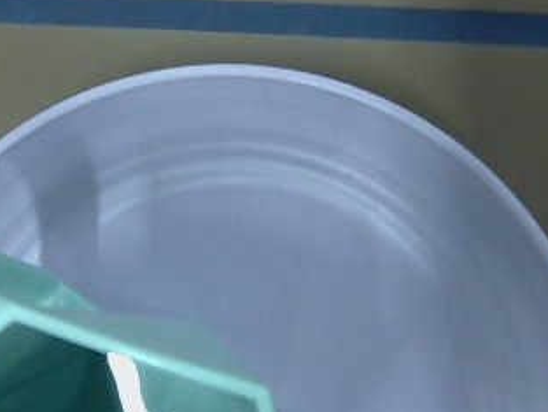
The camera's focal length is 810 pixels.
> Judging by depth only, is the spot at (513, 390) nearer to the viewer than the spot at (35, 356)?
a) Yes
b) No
b)
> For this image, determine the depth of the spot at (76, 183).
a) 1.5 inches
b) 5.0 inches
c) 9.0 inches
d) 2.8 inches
c)
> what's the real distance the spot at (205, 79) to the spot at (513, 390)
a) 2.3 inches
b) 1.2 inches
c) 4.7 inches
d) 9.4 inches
c)
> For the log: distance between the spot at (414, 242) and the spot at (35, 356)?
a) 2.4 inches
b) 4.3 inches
b)
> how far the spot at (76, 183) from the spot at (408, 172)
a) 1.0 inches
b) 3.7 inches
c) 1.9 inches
b)
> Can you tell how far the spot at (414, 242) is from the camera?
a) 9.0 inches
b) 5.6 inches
a)
